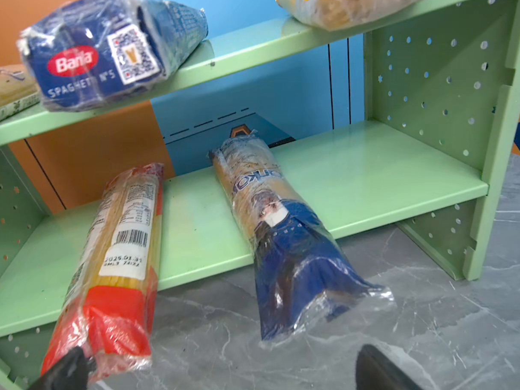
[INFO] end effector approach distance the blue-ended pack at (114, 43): 0.085 m.
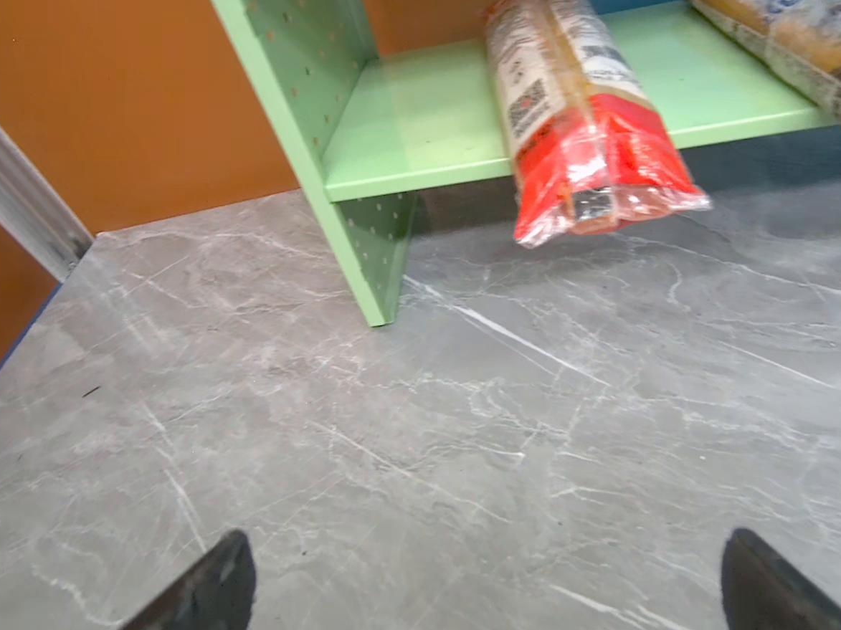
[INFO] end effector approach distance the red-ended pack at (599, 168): 0.133 m.
